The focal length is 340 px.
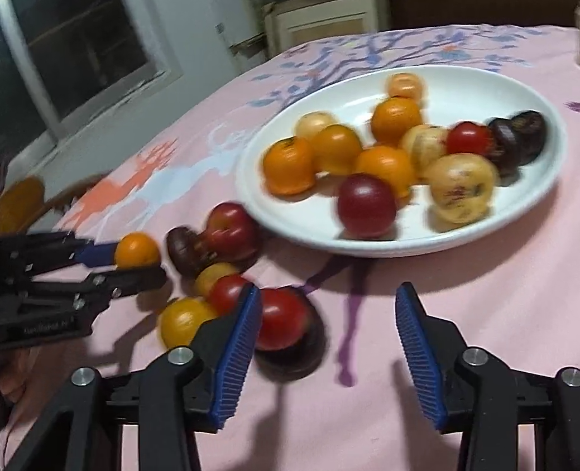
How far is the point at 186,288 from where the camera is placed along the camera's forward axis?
242 millimetres

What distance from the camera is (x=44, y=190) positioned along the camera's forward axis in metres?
0.786

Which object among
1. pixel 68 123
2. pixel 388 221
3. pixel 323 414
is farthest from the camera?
pixel 68 123

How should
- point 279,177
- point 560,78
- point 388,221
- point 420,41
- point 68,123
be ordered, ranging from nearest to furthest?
1. point 388,221
2. point 279,177
3. point 560,78
4. point 420,41
5. point 68,123

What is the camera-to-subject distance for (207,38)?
1.376m

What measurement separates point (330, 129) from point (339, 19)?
1334 mm

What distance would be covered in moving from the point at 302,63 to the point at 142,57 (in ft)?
3.539

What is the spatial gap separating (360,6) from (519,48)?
1053mm

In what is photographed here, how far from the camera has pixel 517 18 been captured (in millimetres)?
858

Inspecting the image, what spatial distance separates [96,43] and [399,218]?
150.1cm

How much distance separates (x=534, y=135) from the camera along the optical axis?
7.07 inches

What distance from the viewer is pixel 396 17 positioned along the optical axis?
1.146 metres

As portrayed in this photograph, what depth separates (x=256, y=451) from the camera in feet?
0.462

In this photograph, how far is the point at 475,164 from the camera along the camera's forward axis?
165mm

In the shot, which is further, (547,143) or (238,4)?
(238,4)

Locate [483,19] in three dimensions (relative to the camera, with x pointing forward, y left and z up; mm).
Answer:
(946, -709, 802)

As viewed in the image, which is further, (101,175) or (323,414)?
(101,175)

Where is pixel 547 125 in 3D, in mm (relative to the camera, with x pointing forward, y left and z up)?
(184, -182, 75)

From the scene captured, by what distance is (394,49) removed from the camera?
1.641 feet

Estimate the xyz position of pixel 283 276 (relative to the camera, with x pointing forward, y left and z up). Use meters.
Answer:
(0.221, 0.004, -0.026)

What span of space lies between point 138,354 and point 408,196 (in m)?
0.213

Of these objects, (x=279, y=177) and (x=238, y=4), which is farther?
(x=238, y=4)

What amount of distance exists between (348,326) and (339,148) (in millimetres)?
122
